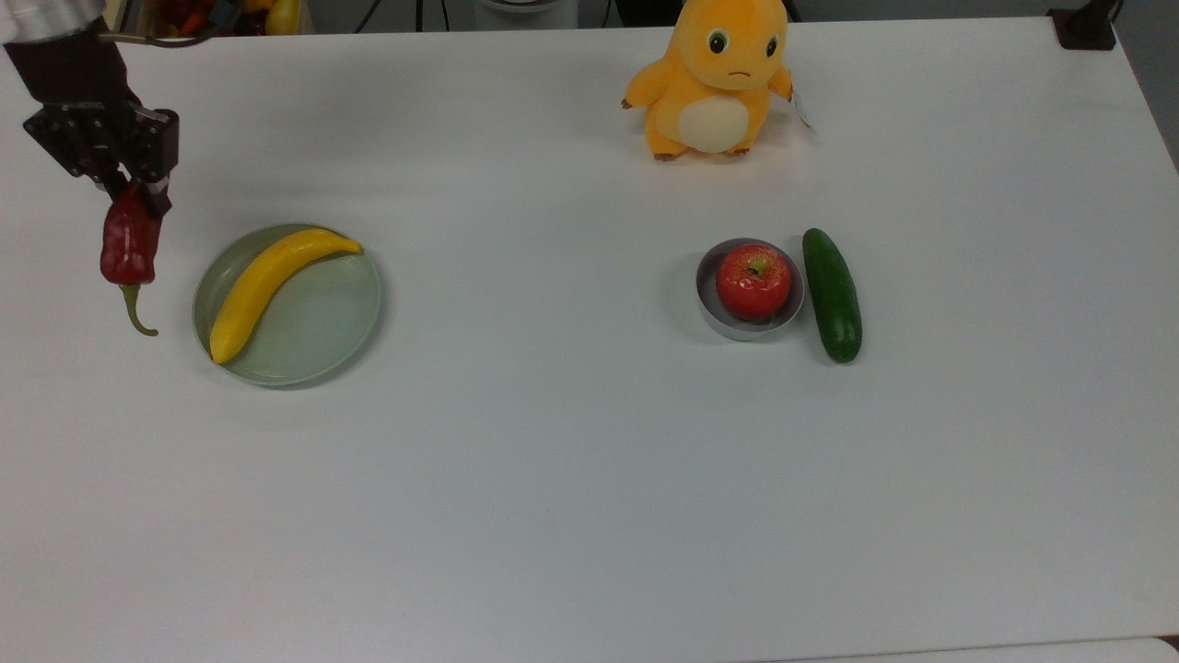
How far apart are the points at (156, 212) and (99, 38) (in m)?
0.158
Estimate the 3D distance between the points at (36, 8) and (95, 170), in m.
0.162
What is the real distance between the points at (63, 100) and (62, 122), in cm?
5.6
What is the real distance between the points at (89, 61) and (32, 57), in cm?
3.7
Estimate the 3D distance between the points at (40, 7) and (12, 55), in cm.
5.6
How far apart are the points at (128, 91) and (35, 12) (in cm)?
9.0
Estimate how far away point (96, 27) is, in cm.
64.6
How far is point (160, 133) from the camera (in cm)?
67.9
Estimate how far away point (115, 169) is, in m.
0.738
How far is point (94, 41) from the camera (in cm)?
64.5
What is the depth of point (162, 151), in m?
0.691
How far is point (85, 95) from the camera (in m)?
0.645
